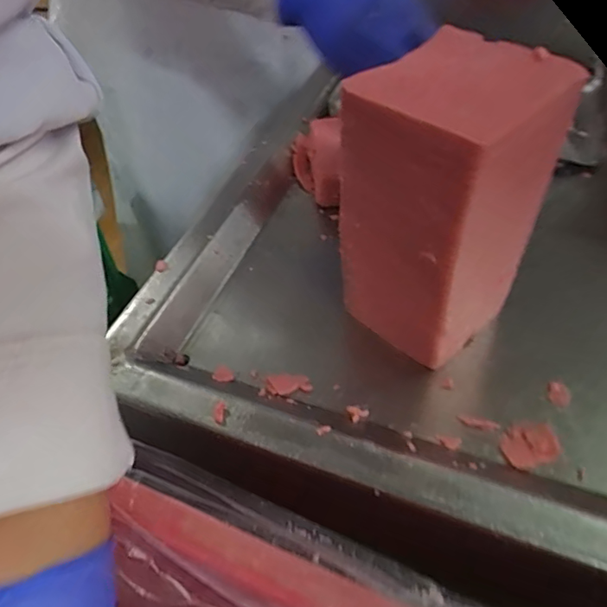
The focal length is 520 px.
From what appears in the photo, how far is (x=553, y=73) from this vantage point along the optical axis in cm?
26.4

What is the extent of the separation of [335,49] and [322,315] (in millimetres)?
216

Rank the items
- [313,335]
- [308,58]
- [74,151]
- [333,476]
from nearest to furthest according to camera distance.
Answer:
[74,151] → [333,476] → [313,335] → [308,58]

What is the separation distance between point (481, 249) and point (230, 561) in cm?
23.1

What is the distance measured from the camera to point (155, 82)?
2.078 feet

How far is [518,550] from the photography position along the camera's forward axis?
274mm

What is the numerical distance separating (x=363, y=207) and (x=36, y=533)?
0.229 meters

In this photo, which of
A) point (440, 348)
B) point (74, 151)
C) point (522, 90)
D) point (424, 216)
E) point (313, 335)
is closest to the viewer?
point (74, 151)

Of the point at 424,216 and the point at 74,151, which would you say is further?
the point at 424,216

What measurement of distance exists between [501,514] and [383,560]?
0.113 m

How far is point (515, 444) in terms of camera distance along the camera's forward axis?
1.075 feet

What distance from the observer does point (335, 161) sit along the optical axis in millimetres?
492

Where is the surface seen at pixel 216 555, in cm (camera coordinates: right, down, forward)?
(-3.5, 10.2, 21.0)

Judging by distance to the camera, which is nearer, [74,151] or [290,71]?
[74,151]

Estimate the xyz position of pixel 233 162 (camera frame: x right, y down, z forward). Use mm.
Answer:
(-84, -169, 621)

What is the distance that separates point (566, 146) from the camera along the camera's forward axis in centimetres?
50.4

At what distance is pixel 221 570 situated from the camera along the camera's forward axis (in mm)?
207

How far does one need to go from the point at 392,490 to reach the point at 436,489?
24 mm

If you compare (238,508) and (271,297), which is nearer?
(238,508)

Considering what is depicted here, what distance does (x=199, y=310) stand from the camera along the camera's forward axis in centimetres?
41.6

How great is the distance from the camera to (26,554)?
16.8 centimetres

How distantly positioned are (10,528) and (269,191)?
396mm

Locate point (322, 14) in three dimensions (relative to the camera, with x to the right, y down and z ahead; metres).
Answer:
(0.015, -0.240, 0.431)
